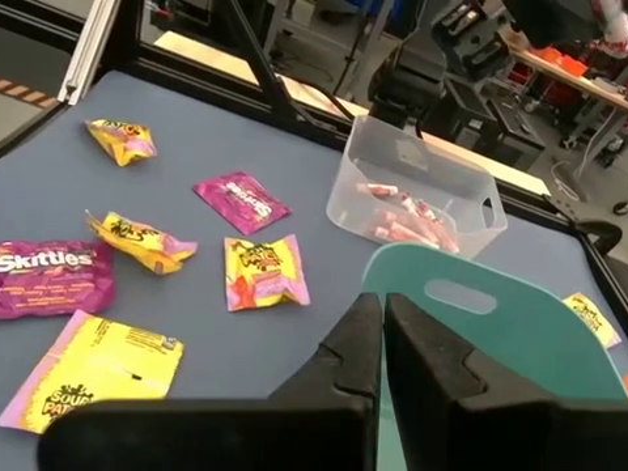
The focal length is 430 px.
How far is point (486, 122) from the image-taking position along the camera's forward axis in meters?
2.085

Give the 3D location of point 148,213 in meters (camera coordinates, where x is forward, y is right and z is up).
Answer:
(0.398, -0.150, 0.020)

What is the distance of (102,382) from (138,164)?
240mm

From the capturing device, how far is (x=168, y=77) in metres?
0.561

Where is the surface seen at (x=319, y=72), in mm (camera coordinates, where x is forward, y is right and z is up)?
(3010, 46, 1153)

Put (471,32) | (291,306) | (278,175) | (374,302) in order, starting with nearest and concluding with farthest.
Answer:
(374,302), (471,32), (291,306), (278,175)

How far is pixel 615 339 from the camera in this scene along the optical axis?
49.2cm

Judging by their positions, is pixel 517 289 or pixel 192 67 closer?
pixel 517 289

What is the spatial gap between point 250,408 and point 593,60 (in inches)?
145.87

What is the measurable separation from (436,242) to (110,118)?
0.385 meters

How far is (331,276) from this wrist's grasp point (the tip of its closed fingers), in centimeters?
31.3

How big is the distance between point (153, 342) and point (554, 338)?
0.964 ft

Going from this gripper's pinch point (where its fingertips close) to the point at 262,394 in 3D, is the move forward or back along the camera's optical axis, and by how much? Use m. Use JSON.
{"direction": "forward", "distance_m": 0.201}

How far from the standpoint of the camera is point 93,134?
0.435 m

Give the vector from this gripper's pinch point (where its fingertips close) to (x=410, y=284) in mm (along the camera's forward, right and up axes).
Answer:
(204, 54, -18)

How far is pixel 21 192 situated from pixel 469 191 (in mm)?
491

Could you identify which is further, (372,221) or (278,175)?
(278,175)

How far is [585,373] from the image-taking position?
0.940ft

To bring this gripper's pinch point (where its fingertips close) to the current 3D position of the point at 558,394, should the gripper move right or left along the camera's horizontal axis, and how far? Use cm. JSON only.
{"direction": "right", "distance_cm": 16.4}

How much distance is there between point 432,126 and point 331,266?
2.076 metres

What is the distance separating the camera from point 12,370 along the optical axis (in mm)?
268

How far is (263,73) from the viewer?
551mm

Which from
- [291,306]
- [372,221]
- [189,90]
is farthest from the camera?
[189,90]

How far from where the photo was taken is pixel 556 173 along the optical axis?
10.547ft

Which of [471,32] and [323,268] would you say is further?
[323,268]

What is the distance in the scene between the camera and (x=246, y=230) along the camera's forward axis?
0.422 m

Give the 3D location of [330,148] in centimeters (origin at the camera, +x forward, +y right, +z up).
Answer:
(59.9, 2.4, 12.2)
